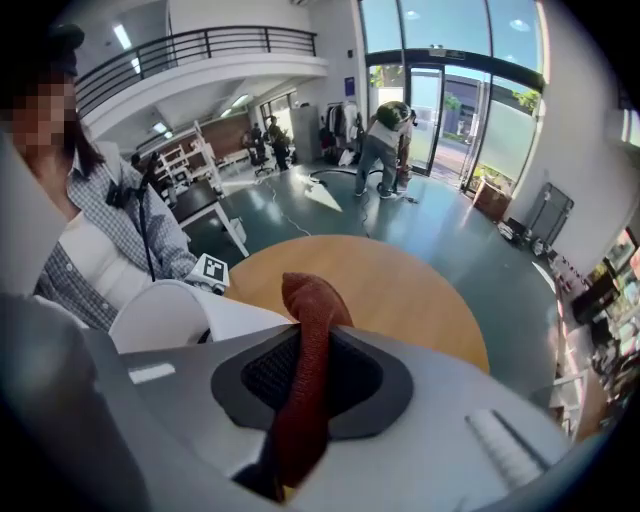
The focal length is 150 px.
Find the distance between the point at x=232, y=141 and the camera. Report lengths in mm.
3098 mm.
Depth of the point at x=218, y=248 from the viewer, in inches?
70.4 in.
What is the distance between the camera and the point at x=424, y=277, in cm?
46.7 cm.
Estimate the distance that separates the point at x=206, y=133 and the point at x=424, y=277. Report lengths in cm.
471.6 cm.
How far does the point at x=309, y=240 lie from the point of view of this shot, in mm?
657 mm.
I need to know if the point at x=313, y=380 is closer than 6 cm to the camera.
No.
